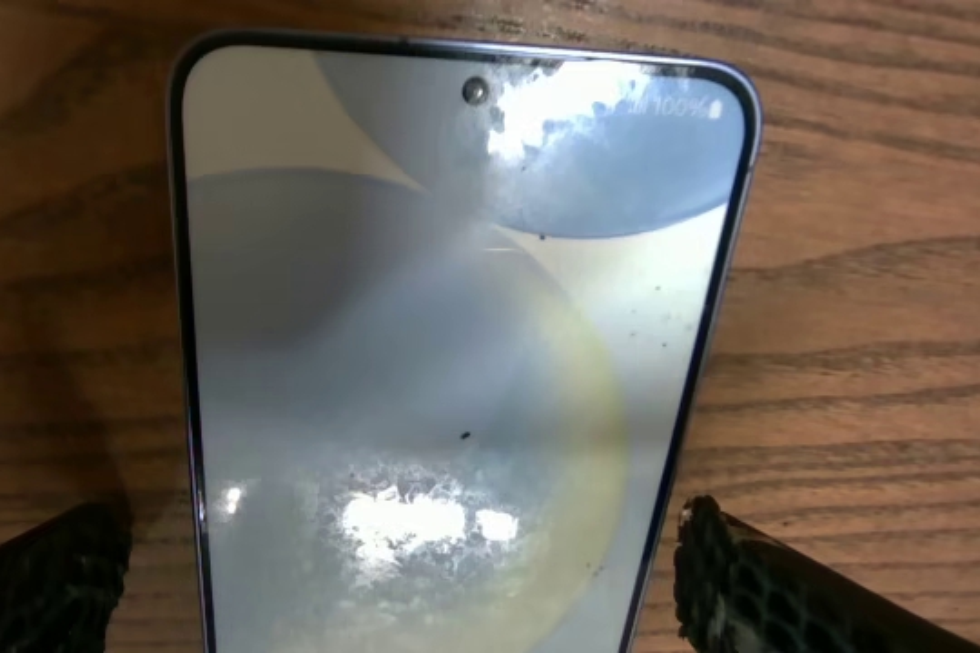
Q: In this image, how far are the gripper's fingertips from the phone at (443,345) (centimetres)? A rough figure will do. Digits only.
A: 3
